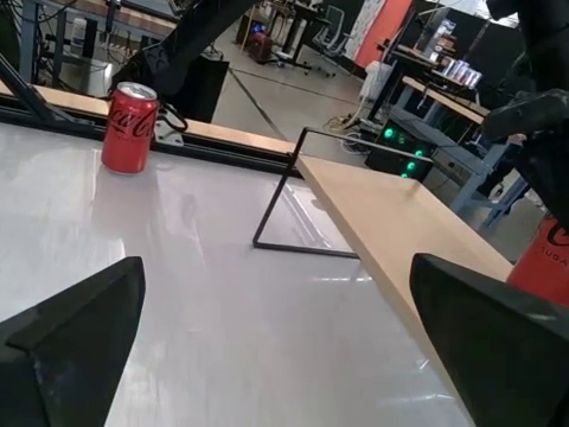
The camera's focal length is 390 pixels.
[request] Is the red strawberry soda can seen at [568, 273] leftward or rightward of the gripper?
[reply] right
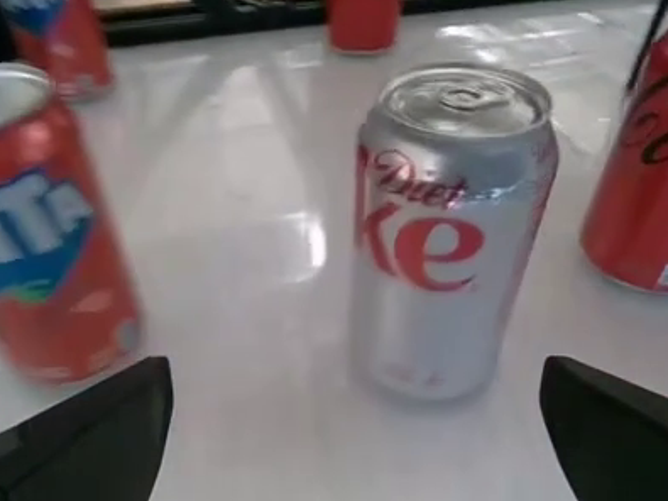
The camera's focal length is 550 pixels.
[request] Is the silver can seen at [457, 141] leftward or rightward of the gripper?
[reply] right
